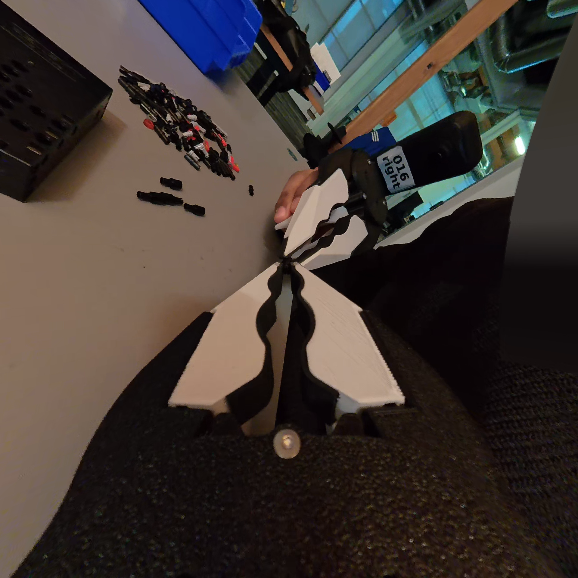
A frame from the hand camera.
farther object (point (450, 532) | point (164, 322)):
point (164, 322)
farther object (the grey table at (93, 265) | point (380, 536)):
the grey table at (93, 265)
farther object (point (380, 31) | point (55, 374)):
point (380, 31)
